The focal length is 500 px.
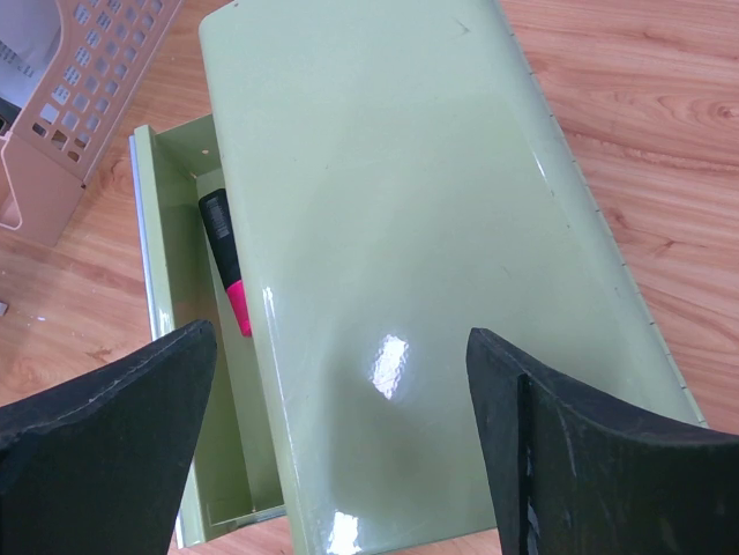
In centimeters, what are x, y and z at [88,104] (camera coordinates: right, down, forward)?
(-26.3, -16.2, 45.4)

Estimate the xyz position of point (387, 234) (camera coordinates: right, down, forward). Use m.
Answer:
(0.007, -0.018, 0.201)

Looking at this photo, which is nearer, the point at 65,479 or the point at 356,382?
the point at 65,479

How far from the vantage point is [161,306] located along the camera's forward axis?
0.877 feet

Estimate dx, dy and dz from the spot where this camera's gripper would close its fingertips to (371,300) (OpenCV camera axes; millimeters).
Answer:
(10, -8, 47)

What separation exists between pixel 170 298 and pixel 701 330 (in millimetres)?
350

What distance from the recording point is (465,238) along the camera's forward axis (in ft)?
0.627

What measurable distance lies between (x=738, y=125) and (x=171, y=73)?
0.513m

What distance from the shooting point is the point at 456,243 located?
192 millimetres

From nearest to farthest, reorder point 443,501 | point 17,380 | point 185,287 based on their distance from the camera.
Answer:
point 443,501 < point 185,287 < point 17,380

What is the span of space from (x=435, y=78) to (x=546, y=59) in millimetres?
276

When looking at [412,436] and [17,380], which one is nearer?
[412,436]

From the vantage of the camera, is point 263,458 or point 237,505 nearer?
point 237,505

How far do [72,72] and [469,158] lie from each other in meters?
0.406

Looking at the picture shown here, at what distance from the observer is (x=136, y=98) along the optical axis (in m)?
0.499

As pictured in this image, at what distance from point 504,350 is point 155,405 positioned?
7.9cm

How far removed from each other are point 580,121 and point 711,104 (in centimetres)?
10.1

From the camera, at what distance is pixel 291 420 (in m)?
0.194

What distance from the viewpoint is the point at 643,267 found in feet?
1.201

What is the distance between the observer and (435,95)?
0.211 metres

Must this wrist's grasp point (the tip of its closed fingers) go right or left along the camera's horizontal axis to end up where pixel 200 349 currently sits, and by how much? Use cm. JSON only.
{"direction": "left", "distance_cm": 3.7}

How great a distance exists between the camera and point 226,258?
31.6 cm

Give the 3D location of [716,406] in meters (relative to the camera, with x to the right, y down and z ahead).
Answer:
(0.230, 0.085, 0.331)

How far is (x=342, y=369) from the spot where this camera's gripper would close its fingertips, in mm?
47

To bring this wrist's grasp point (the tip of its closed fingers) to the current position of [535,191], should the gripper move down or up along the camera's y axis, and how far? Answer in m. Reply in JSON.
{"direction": "up", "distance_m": 0.050}

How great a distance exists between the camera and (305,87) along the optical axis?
23.3cm

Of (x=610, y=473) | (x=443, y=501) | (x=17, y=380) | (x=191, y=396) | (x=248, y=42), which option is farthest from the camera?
(x=17, y=380)
